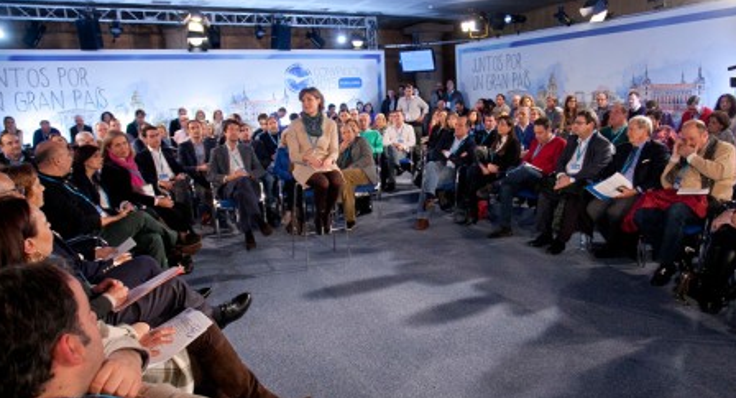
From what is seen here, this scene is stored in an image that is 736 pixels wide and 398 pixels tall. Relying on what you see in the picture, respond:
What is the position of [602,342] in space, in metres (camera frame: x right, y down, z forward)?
(1.41, 0.87, 2.93)

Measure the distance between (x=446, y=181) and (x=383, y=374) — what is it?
3.87 meters

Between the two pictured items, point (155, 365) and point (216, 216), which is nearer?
point (155, 365)

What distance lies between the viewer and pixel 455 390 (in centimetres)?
258

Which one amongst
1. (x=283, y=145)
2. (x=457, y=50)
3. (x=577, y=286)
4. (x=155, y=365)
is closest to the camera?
(x=155, y=365)

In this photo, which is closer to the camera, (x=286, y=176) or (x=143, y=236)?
(x=143, y=236)

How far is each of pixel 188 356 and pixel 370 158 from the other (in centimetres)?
379

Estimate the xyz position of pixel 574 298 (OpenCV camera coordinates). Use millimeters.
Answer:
(1530, 737, 3635)

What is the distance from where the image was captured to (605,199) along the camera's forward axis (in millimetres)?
4468

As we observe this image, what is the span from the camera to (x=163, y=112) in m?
11.2

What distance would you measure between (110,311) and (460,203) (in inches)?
189

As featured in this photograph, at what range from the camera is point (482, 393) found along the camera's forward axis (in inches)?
99.4

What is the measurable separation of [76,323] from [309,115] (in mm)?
4306

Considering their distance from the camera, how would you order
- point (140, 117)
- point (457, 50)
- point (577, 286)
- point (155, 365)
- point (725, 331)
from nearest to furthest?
point (155, 365) → point (725, 331) → point (577, 286) → point (140, 117) → point (457, 50)

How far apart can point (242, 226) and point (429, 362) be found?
3.43m

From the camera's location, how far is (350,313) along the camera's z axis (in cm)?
371

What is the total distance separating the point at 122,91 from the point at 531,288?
32.2 ft

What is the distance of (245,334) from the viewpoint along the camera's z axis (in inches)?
137

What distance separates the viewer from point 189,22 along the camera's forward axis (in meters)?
10.8

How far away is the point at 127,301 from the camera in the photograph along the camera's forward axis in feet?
7.25

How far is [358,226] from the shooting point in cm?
627

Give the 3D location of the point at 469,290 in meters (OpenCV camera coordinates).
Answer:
(0.80, 0.72, 3.95)

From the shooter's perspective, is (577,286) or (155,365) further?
(577,286)
